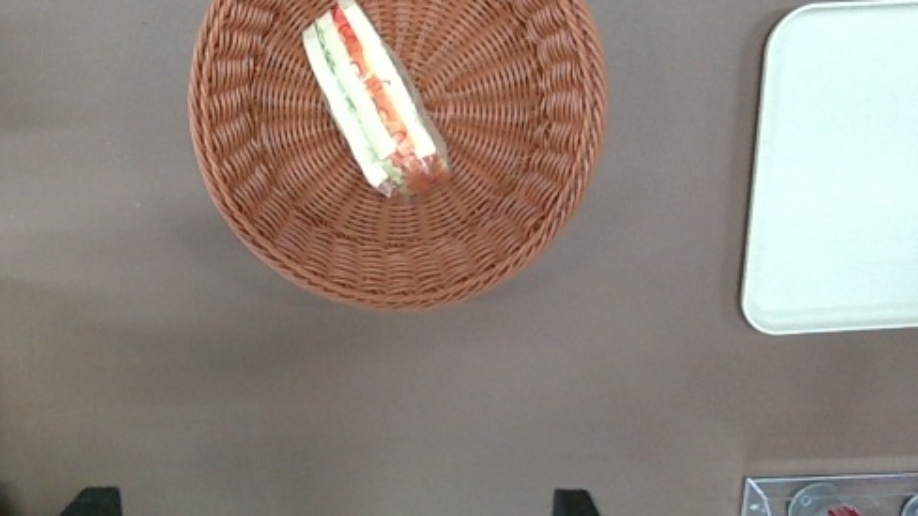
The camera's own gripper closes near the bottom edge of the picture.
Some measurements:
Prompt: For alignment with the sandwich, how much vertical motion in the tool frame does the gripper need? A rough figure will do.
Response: 108mm up.

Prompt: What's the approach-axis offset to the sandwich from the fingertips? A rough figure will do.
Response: 325mm.

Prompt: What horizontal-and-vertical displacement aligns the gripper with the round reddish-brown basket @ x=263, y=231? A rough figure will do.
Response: 85mm left, 15mm up.

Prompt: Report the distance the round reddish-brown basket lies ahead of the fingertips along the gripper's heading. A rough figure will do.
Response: 389mm.

